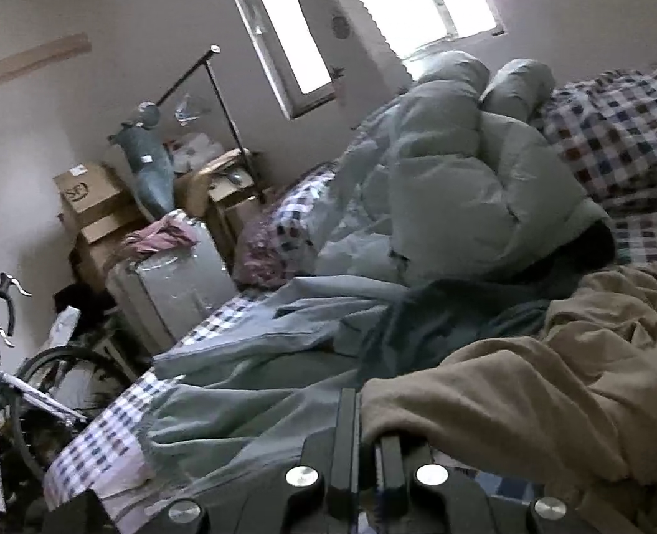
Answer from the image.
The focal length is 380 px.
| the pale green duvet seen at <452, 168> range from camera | 50.6 cm. |
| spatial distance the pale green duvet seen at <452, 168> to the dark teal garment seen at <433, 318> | 22.1 cm. |
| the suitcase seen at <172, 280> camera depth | 137.3 cm. |
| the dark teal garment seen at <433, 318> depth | 42.0 cm. |
